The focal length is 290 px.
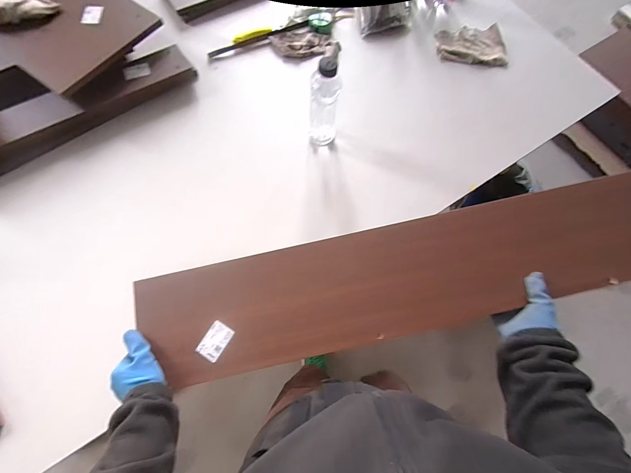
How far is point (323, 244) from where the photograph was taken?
656mm

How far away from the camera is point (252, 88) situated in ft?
2.795

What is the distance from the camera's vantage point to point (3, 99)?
0.691m

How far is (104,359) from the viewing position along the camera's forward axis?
0.649 m

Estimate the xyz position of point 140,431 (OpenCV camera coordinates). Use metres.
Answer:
(-0.239, 0.267, 0.398)

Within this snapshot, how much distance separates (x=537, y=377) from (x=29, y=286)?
0.980 m

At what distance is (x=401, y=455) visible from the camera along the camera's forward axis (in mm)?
247

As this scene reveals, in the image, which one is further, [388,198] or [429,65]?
[429,65]

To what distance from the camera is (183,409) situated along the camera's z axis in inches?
56.65

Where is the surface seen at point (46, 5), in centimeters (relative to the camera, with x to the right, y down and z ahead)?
(-69.0, -59.3, 74.8)

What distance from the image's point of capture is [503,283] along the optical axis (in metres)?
0.511

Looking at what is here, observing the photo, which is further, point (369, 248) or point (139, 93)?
point (139, 93)

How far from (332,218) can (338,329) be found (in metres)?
0.260

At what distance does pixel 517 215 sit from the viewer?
1.375 ft

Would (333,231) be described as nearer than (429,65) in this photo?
Yes

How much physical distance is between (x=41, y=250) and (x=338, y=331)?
70.7 centimetres

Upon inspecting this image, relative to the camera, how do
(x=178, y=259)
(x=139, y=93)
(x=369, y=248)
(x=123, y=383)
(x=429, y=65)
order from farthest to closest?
(x=429, y=65)
(x=139, y=93)
(x=178, y=259)
(x=369, y=248)
(x=123, y=383)

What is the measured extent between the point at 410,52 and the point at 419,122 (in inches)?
10.99

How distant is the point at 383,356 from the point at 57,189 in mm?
1562

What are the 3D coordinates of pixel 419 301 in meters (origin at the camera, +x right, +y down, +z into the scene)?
(0.207, 0.130, 0.581)

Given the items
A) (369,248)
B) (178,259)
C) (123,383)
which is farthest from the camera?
(178,259)

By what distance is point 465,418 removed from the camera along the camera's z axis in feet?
4.159

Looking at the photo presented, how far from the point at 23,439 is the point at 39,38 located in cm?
94.1
